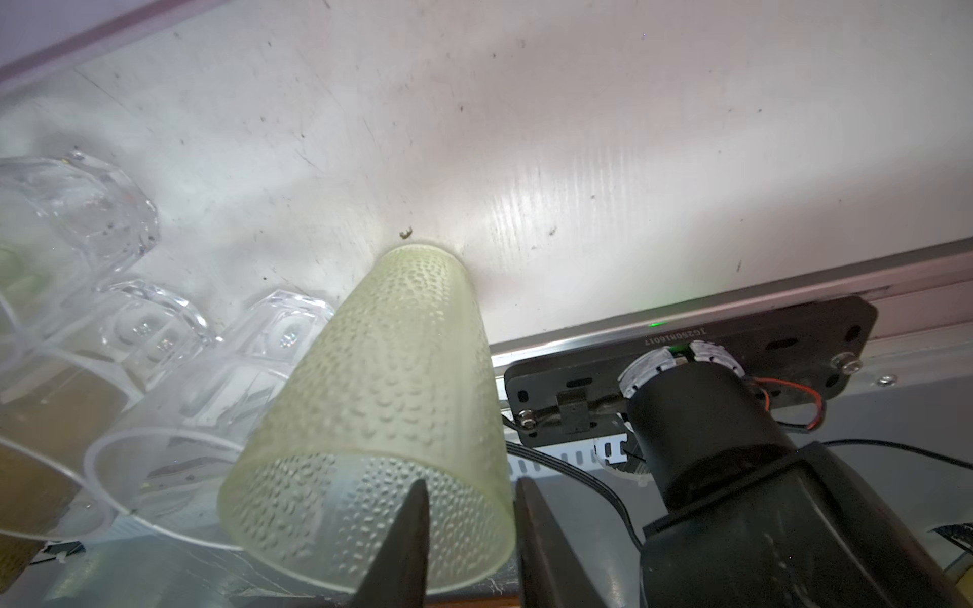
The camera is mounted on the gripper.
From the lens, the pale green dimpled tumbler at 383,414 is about 8.1 cm away.
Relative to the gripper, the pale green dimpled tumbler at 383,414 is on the left.
